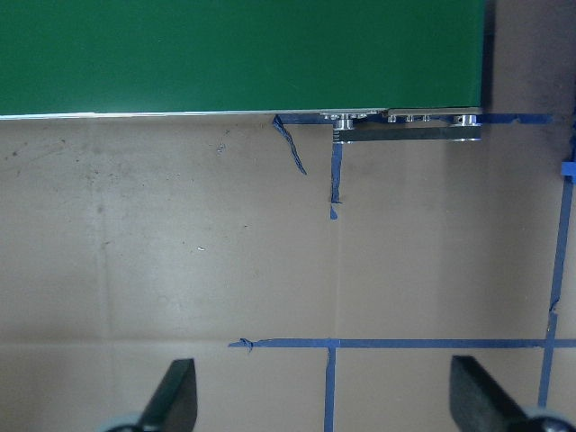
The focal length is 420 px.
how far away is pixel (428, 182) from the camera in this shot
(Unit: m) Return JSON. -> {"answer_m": 0.430}
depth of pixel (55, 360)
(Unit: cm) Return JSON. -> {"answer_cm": 46.7}
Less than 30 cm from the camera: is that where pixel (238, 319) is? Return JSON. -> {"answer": false}
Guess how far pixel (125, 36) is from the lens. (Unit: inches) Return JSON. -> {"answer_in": 13.5}
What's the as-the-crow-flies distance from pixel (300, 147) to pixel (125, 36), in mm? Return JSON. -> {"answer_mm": 184}
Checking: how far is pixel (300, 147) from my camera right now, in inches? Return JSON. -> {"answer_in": 16.7}
